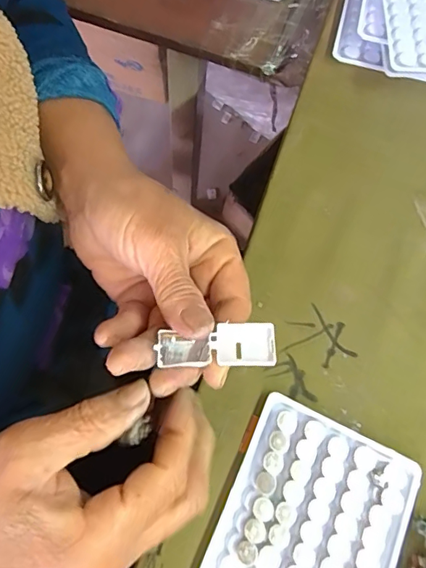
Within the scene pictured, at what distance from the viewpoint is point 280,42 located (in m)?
0.411

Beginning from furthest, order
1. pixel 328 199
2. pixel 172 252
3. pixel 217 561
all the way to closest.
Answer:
pixel 328 199 > pixel 217 561 > pixel 172 252

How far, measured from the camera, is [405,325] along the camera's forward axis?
321 millimetres

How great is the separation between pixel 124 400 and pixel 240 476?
0.111m

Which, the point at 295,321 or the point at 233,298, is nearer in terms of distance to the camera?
the point at 233,298

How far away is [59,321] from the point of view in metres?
0.377

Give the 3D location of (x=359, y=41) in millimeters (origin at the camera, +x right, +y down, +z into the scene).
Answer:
(114, -190, 357)

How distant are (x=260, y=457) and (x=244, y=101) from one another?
0.950 meters

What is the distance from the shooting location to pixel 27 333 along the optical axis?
328 millimetres

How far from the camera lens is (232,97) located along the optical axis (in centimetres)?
107.7

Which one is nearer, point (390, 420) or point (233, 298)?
point (233, 298)

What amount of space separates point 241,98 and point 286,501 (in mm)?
957

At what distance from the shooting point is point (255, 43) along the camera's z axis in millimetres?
409

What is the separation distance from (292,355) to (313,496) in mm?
77

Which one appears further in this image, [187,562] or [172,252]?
[187,562]

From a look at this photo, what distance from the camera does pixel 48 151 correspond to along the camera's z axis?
0.278 meters

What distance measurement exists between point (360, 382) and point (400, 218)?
0.379 feet

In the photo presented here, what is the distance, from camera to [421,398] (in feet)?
1.023

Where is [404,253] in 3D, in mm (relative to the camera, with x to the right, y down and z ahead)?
(129, -23, 332)

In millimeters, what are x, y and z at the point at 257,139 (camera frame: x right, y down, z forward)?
(112, -367, 1167)

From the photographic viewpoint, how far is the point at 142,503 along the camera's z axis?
0.673ft

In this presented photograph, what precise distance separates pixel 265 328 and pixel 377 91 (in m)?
0.232

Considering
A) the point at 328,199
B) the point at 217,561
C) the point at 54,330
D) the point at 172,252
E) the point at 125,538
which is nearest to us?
the point at 125,538
